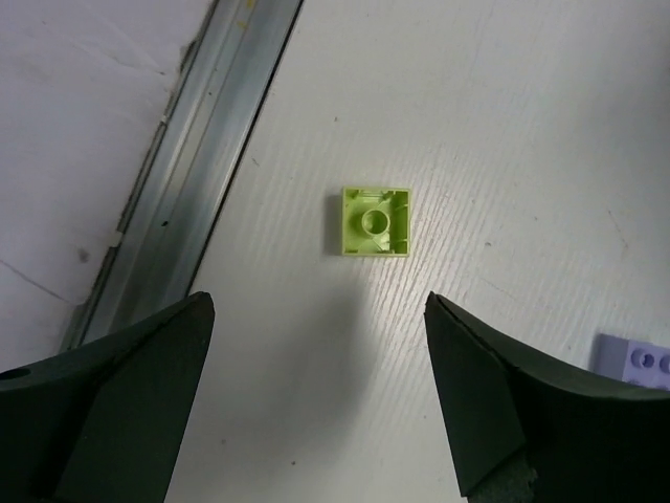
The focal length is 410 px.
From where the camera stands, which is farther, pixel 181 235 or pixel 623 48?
pixel 623 48

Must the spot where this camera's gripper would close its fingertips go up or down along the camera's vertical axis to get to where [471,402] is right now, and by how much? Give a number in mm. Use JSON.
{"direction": "down", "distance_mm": 20}

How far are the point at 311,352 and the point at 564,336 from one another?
13.6 centimetres

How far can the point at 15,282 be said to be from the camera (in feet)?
0.621

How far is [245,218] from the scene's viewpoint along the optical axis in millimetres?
204

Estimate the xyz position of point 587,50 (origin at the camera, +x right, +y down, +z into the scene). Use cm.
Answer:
(13.8, -11.3, 22.2)

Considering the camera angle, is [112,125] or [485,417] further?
[112,125]

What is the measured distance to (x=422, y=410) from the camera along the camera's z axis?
21.1cm

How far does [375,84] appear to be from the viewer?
21.1 centimetres

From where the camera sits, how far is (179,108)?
20.1cm

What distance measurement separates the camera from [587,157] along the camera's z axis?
0.726 feet

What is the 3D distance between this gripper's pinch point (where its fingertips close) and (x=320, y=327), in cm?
6.0

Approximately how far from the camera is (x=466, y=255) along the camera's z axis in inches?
8.43

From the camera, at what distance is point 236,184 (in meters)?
0.204

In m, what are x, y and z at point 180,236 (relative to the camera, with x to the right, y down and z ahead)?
(-0.076, -0.011, 0.201)

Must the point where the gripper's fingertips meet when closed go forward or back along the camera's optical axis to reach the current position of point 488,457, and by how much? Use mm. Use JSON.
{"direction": "back", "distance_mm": 59}

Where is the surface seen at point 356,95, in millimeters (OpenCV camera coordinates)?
(11, -83, 210)

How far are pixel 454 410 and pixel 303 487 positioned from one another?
12.6 cm

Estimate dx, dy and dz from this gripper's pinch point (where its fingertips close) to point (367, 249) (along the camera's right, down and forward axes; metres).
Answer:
(0.022, -0.020, 0.052)

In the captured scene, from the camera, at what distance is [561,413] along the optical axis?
0.204 ft

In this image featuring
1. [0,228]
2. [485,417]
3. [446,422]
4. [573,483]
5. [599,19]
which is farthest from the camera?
[599,19]

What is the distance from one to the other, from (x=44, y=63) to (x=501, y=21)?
0.756 ft

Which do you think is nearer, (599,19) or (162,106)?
(162,106)

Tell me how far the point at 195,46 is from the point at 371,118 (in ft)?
0.310

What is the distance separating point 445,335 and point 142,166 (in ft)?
0.528

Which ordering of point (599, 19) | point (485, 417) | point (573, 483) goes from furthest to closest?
point (599, 19) > point (485, 417) > point (573, 483)

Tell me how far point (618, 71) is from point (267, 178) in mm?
201
